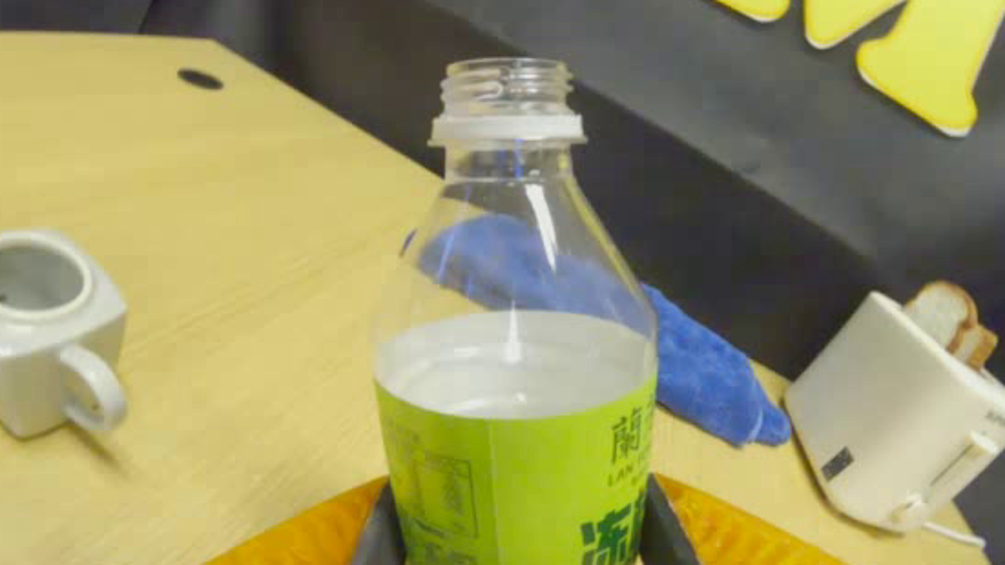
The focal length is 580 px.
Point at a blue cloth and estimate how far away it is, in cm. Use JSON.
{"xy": [491, 259], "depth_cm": 11.3}
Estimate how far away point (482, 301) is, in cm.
10.9
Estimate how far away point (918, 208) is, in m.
0.513
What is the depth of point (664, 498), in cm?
12.3
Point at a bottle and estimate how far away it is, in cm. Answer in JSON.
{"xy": [515, 327], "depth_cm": 10.7}
